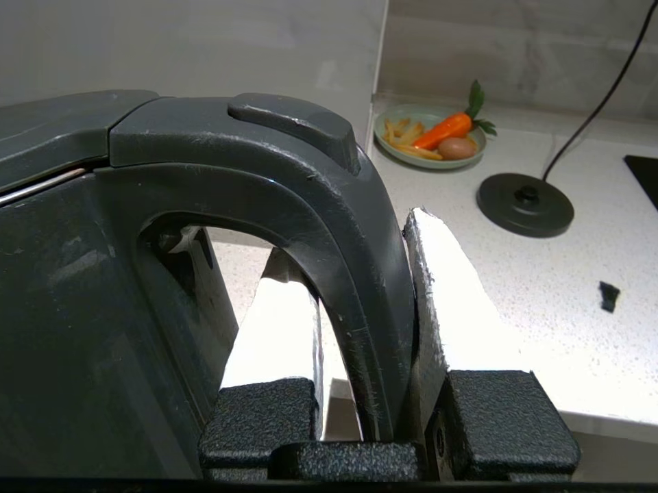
Prompt: Find out if point <426, 145> is farther than 0.38 metres from the camera
(yes/no)
Response: yes

Prompt: What's the z-distance of point <401, 181> from the camera (m)? Tell me briefly.
Response: I'd estimate 0.715 metres.

Prompt: How far does point <637, 269> lie from the point of view of this shot (m)? Tell me briefly.
Response: Roughly 0.610 metres.

Prompt: How much is the distance from point <484, 174> to point <601, 203> (m)? Tell me briefly.
Response: roughly 0.185 metres

Prompt: Report the depth difference of point <484, 174> with respect to point <72, 49>. (in m) Tell me briefly.
Response: Roughly 0.317 metres.

Prompt: Which one is deeper in the image, point <601, 203> or point <539, 276>? Tell me briefly.
Response: Farther: point <601, 203>

Prompt: Find the distance between point <401, 181> and point <637, 269>. (in m) Tell me briefly.
Response: Around 0.349 metres.

